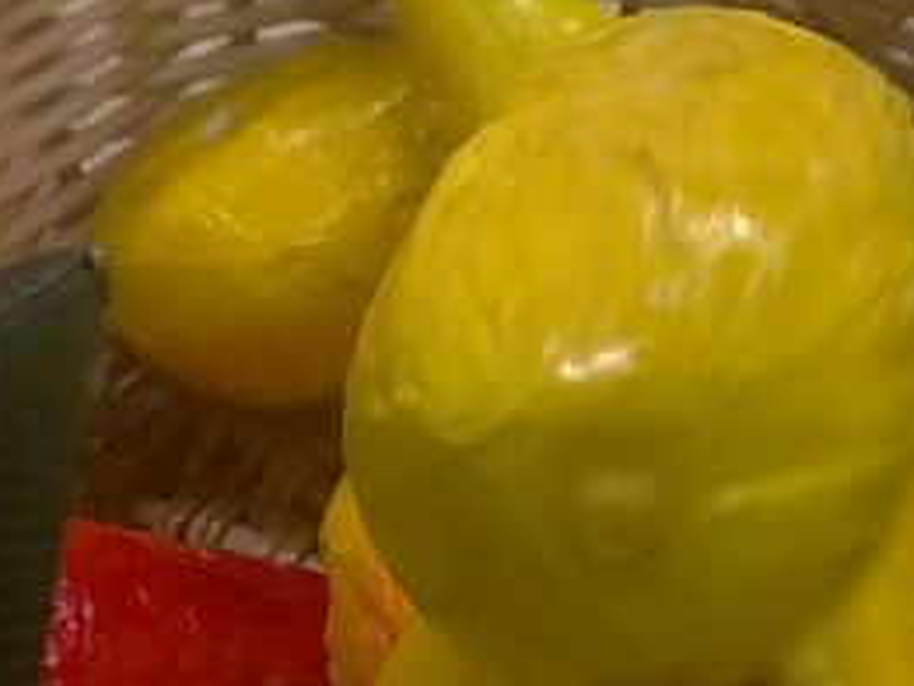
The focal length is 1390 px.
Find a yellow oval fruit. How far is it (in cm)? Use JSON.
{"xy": [257, 218], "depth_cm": 20.4}
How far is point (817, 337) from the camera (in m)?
0.11
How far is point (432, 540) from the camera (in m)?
0.11
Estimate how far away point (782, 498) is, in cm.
11.0
